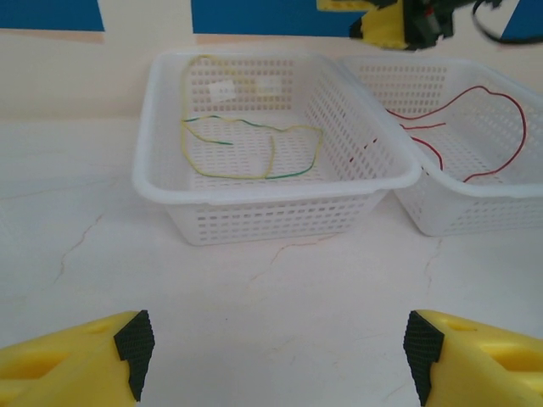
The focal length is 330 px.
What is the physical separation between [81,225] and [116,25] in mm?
297

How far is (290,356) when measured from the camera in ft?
0.91

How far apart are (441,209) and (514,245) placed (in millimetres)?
132

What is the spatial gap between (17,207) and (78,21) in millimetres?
271

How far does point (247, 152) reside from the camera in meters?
0.48

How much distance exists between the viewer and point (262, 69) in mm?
532

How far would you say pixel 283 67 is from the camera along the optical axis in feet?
1.76

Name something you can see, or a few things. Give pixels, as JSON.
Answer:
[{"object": "red cable", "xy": [524, 129]}, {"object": "yellow-green cable", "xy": [254, 152]}]

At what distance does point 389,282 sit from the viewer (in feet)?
1.11

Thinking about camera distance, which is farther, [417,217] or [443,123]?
[443,123]

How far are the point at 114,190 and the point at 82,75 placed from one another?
22.4cm

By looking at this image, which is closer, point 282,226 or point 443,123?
point 282,226

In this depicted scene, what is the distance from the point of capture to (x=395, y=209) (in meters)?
0.42

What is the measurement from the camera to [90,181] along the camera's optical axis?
0.42 metres

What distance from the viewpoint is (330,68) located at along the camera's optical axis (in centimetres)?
49.5

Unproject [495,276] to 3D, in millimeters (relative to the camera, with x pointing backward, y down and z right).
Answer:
(-355, 79, 241)

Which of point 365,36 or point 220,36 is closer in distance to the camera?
point 365,36

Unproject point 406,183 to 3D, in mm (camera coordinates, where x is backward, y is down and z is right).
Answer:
(-297, -17, 120)
